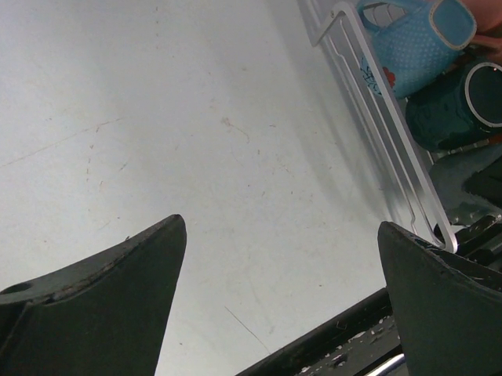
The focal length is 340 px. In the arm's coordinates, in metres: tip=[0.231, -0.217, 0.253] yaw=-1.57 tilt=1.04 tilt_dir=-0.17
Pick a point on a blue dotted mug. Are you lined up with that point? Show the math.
Blue dotted mug: pixel (419, 45)
Where the gripper would land if lowered straight down: (223, 232)
Gap right in the image ≈ 0.169 m
Gap up in the image ≈ 0.178 m
Image right, in the arm's axes = (cos(yaw), sin(yaw)) = (cos(-1.57), sin(-1.57)) = (0.001, -1.000)
Image up, in the arm's axes = (-sin(yaw), cos(yaw)) = (1.000, 0.001)
Move = gap right × image right + gap up × image up = 0.169 × (0.001, -1.000) + 0.178 × (1.000, 0.001) = (0.178, -0.169) m
Goal = tip + move = (0.231, -0.217) + (0.178, -0.169) = (0.409, -0.386) m
Length of the move = √(0.178² + (-0.169)²) = 0.245 m
Lined up (within 0.02 m)? 0.245 ≥ 0.02, so no
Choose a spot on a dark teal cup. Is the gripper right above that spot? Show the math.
Dark teal cup: pixel (463, 110)
Where the gripper would land if lowered straight down: (223, 232)
Gap right in the image ≈ 0.225 m
Gap up in the image ≈ 0.122 m
Image right, in the arm's axes = (cos(yaw), sin(yaw)) = (cos(-1.57), sin(-1.57)) = (0.001, -1.000)
Image up, in the arm's axes = (-sin(yaw), cos(yaw)) = (1.000, 0.001)
Move = gap right × image right + gap up × image up = 0.225 × (0.001, -1.000) + 0.122 × (1.000, 0.001) = (0.122, -0.225) m
Goal = tip + move = (0.231, -0.217) + (0.122, -0.225) = (0.353, -0.442) m
Length of the move = √(0.122² + (-0.225)²) = 0.256 m
Lined up (within 0.02 m)? 0.256 ≥ 0.02, so no
